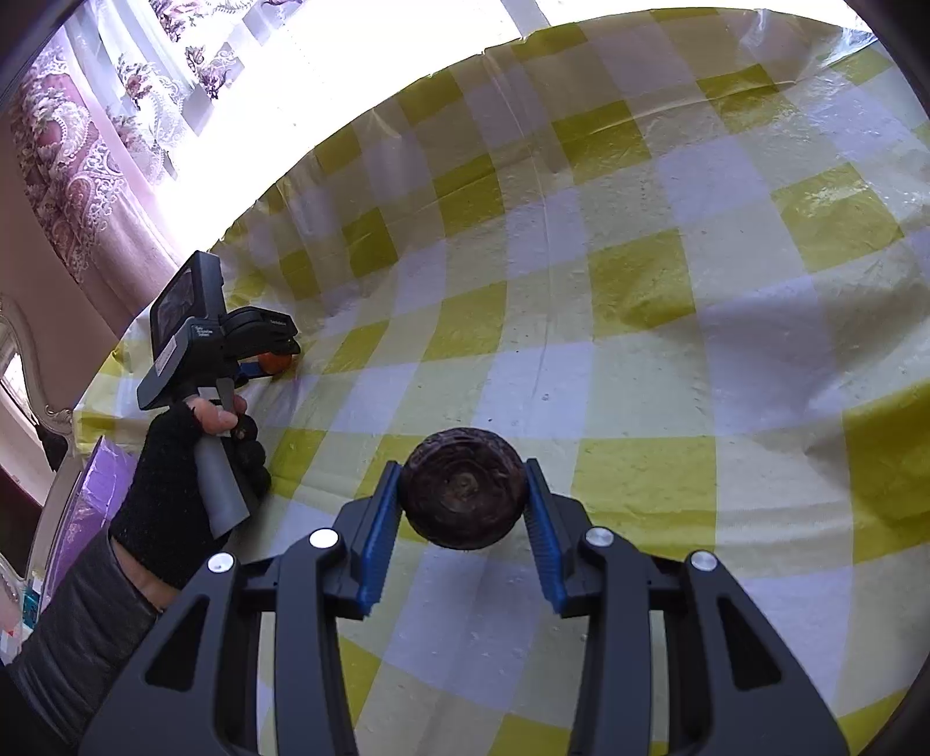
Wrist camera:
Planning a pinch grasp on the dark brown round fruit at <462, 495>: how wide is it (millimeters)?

40 mm

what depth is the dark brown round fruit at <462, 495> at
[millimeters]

106 mm

